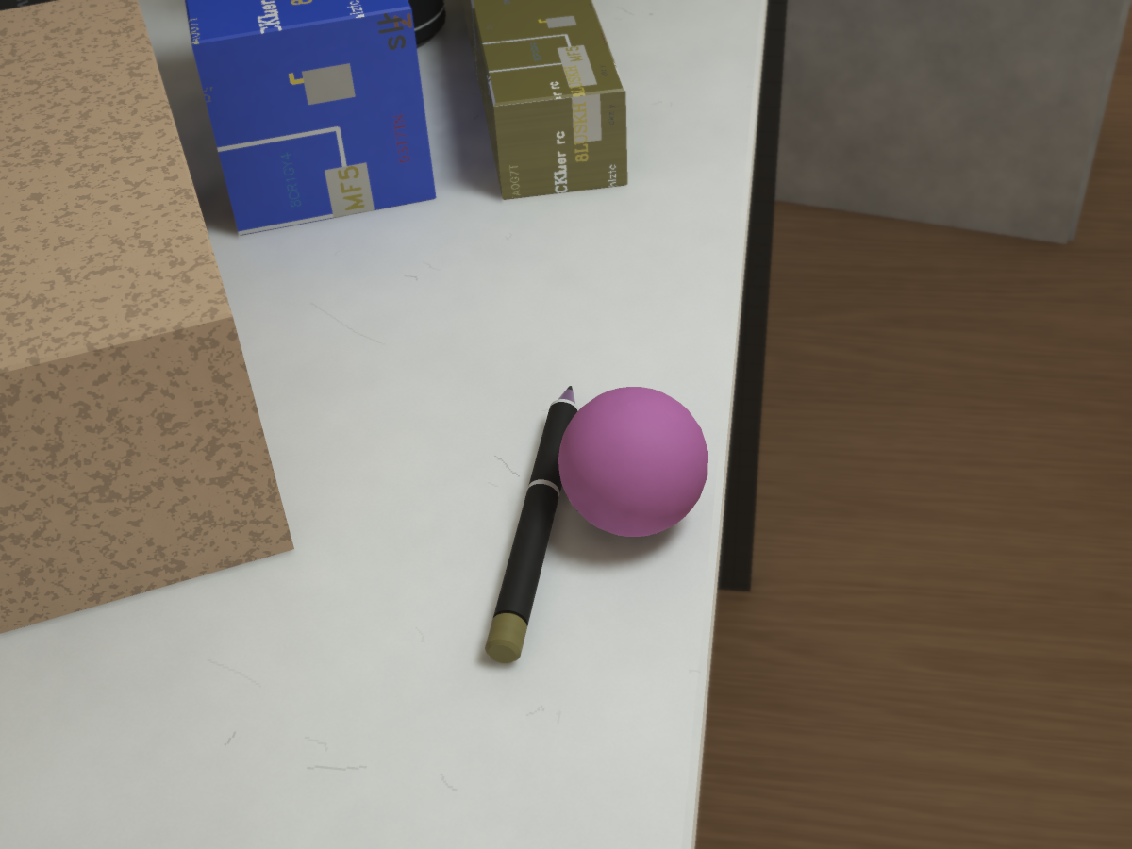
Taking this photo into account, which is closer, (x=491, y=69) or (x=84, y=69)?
(x=84, y=69)

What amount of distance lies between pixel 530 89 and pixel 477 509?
6.84 inches

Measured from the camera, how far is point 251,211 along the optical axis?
481 millimetres

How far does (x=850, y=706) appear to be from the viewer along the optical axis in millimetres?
1159

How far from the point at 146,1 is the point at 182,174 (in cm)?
32.6

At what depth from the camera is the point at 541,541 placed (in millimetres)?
357

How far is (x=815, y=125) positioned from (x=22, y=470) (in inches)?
57.55

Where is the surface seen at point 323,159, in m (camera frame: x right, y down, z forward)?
(-0.086, -0.093, 0.476)

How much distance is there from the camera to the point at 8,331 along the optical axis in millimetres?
314

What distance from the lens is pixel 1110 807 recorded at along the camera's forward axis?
107.4 centimetres

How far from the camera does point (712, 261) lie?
1.512 ft

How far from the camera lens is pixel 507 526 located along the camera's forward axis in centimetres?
37.2

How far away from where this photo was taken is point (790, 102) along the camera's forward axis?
1656mm

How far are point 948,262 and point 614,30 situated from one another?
113.0cm

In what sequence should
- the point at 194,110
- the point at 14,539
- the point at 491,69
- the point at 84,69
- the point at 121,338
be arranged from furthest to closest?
the point at 194,110, the point at 491,69, the point at 84,69, the point at 14,539, the point at 121,338

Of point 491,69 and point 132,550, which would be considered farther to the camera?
point 491,69

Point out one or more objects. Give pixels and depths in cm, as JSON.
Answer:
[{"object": "ball", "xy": [633, 461], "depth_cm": 34.0}, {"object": "box", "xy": [313, 107], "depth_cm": 46.2}]

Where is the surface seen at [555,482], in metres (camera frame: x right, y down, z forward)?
(-0.003, 0.016, 0.373)
